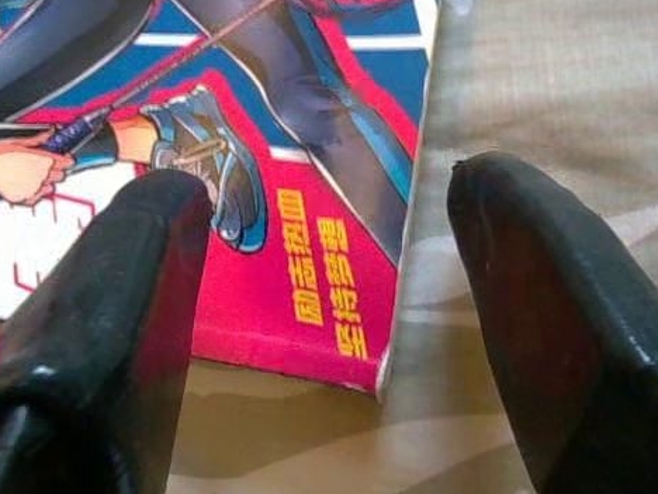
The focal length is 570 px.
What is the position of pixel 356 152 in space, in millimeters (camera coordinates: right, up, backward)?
(6, 20, -119)

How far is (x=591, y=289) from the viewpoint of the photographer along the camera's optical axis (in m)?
0.061

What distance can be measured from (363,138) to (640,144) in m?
0.057

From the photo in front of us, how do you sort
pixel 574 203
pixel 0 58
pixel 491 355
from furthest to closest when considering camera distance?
pixel 0 58, pixel 491 355, pixel 574 203

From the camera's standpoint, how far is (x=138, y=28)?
13.3cm

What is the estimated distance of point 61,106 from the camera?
13.5 centimetres

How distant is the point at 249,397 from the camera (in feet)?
0.416

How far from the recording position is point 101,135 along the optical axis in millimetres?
131

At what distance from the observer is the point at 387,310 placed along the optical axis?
11.2cm

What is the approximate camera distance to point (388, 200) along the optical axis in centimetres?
11.6

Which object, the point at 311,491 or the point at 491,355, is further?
the point at 311,491

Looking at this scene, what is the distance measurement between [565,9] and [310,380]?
0.323 feet

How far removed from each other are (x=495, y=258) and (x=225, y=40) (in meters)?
0.081

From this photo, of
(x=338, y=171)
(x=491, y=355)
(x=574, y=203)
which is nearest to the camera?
(x=574, y=203)

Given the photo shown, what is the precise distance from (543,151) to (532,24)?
1.17 inches

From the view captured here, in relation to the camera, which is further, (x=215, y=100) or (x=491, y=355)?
(x=215, y=100)

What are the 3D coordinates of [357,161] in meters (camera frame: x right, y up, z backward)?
(0.006, 0.018, -0.118)

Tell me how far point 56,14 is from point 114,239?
0.340 ft

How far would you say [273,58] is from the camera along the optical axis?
0.125 metres

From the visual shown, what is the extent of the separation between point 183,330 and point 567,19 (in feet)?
0.343

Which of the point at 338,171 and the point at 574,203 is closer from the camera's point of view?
the point at 574,203

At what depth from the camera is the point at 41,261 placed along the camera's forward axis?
0.130 meters

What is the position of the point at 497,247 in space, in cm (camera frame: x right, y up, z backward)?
(2.6, 0.0, -8.9)
